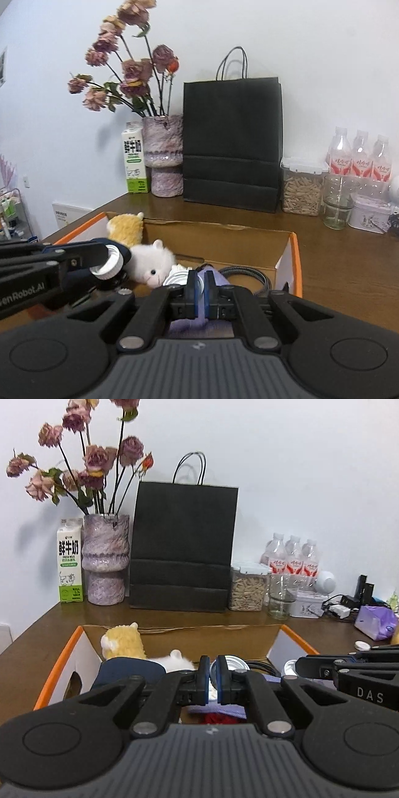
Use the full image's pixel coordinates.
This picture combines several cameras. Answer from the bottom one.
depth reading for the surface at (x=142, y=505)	526 mm
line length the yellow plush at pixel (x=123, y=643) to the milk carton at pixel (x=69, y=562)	416 mm
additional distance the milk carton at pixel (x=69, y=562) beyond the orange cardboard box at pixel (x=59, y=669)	348 mm
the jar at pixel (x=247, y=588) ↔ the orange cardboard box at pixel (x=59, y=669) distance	502 mm
